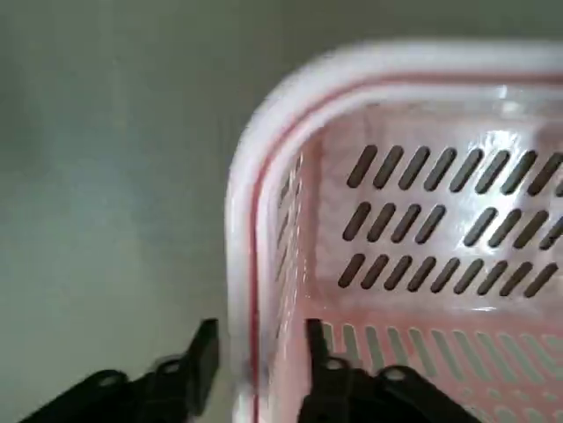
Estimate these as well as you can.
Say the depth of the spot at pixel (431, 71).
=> 8.8 cm
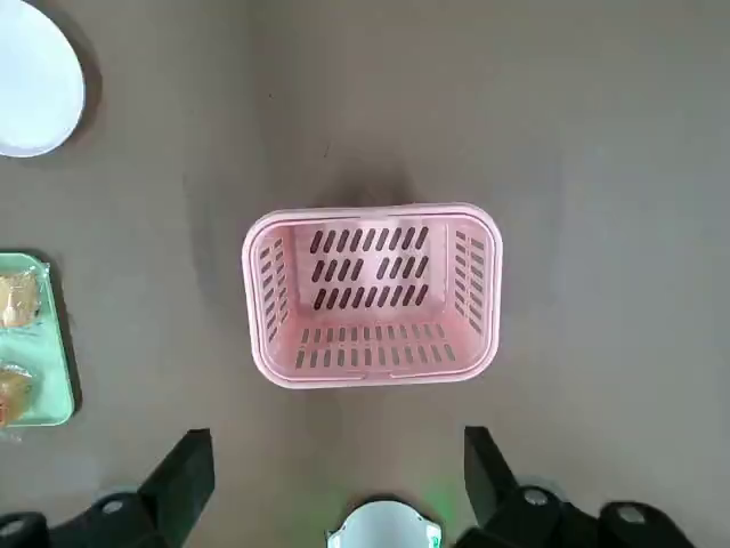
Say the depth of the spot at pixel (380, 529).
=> 67.4 cm
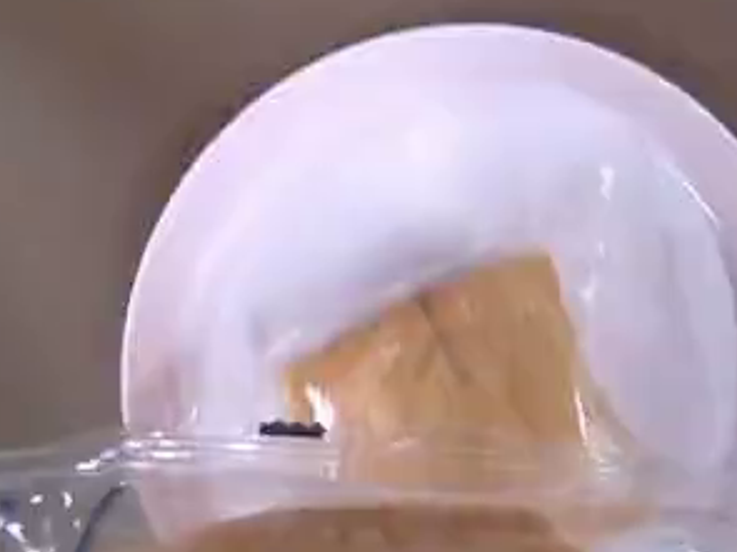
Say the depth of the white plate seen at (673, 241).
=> 24.5 cm
